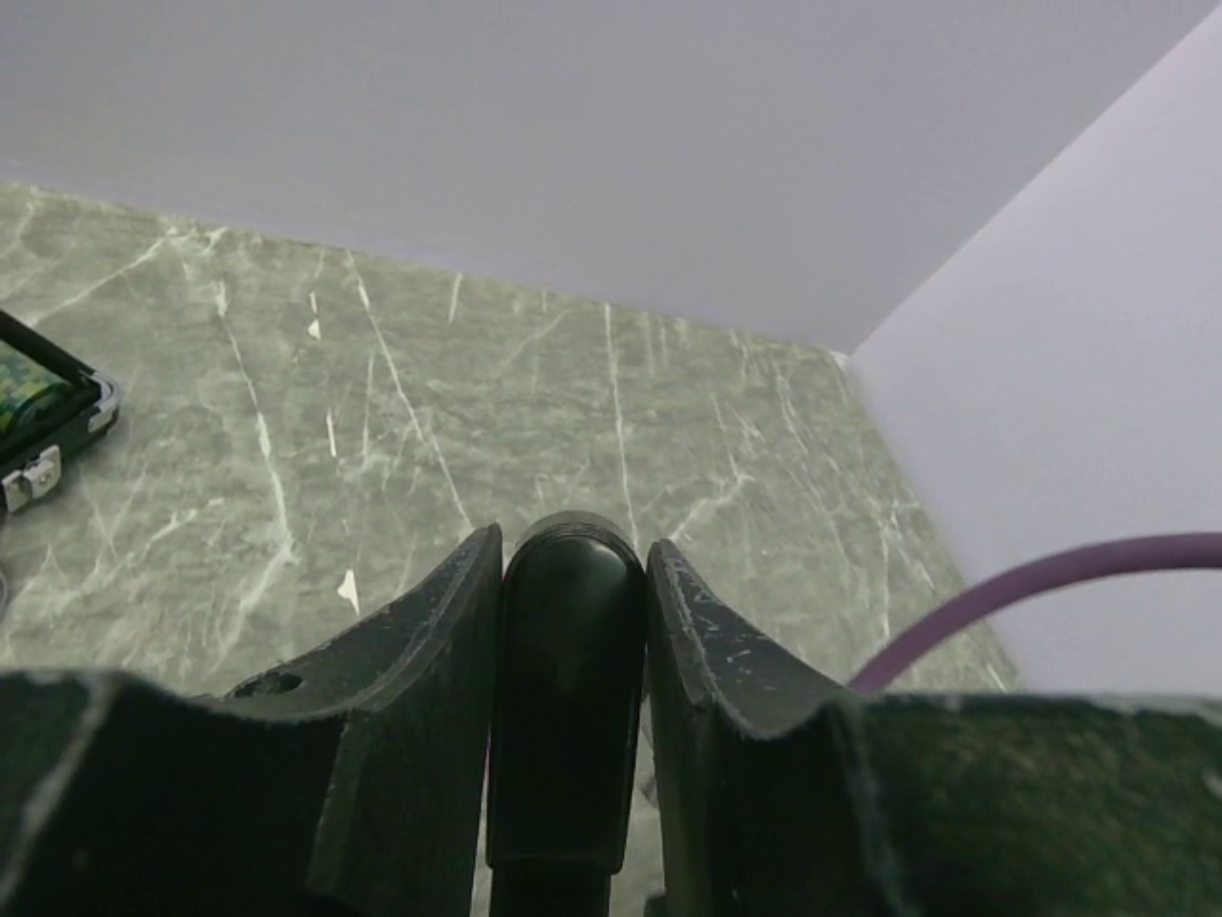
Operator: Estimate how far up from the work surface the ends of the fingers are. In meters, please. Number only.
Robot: 0.270
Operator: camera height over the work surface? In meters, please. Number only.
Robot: 0.381
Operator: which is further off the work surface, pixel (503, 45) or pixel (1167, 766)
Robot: pixel (1167, 766)
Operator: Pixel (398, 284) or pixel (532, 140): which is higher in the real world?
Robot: pixel (532, 140)
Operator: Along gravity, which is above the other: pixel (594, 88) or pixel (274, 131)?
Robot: pixel (594, 88)
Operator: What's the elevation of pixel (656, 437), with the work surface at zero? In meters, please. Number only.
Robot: 0.000
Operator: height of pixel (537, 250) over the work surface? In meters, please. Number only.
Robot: 0.036
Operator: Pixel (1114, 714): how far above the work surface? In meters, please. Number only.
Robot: 0.363
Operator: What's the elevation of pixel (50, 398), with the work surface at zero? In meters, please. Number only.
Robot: 0.039
